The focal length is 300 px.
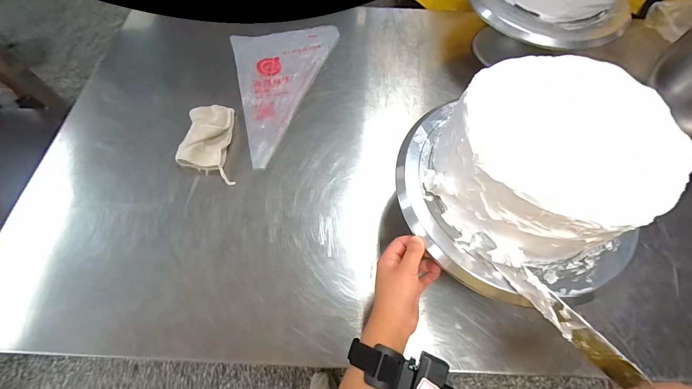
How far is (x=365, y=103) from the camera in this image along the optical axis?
607 mm

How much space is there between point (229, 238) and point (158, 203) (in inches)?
5.63

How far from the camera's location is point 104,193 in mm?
514

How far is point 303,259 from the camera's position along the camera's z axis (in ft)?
1.542

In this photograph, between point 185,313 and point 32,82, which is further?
point 32,82

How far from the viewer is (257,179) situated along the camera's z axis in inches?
20.75

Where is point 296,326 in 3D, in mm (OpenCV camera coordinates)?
(-71, 189, 422)

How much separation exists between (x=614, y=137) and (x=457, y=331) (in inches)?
12.03

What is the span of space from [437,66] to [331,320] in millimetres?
567

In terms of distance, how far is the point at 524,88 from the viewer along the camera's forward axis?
1.040 ft

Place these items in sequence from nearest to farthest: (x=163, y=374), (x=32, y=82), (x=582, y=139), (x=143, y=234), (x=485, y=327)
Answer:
(x=582, y=139), (x=485, y=327), (x=143, y=234), (x=163, y=374), (x=32, y=82)

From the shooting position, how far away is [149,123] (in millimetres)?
554

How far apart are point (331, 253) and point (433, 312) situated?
6.91 inches

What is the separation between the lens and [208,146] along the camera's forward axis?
0.522 metres

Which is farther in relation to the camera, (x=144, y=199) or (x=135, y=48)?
(x=135, y=48)

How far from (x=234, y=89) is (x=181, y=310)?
0.425m

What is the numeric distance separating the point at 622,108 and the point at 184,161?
605mm

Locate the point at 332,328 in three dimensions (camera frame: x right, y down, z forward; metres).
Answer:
(-0.019, 0.190, 0.421)

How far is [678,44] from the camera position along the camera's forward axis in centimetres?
52.0

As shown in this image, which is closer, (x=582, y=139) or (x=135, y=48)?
(x=582, y=139)

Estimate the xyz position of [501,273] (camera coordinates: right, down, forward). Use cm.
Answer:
(16.9, 8.6, 32.2)

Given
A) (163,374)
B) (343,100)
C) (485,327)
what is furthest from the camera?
(163,374)

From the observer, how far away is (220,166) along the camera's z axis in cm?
52.0
